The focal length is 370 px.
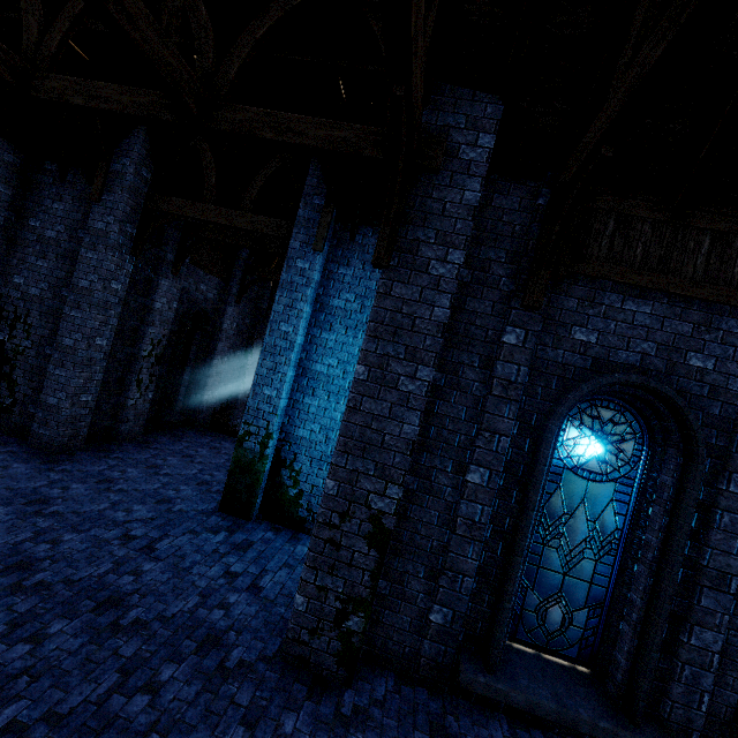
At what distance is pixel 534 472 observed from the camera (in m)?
4.77

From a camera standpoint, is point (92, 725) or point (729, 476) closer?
point (92, 725)

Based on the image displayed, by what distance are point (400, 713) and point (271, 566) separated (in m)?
3.23

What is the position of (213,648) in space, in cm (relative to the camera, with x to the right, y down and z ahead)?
(-198, 356, 470)

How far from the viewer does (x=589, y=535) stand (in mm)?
5184

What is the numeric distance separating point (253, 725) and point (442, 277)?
5.45m

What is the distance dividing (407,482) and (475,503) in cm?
94

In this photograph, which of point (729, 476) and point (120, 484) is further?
point (120, 484)

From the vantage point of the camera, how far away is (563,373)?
4.96 meters

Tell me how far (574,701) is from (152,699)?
4906 millimetres

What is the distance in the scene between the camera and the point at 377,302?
15.8 feet

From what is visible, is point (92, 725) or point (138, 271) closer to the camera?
point (92, 725)

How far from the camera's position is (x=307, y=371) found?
8523 mm

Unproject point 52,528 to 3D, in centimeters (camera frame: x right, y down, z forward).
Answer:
(-533, 269, 622)

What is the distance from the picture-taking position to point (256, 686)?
4.33 meters

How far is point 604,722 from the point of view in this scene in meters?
4.38

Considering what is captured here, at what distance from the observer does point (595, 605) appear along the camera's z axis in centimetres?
513

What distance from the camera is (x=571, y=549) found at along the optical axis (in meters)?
5.21

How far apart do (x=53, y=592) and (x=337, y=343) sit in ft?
20.1

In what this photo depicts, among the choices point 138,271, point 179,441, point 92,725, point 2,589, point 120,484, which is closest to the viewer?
point 92,725

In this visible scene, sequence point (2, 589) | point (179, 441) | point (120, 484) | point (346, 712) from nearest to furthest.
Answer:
point (346, 712)
point (2, 589)
point (120, 484)
point (179, 441)

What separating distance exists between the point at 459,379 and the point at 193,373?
11697mm

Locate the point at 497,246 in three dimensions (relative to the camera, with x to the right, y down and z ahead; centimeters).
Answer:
(179, -171, 515)
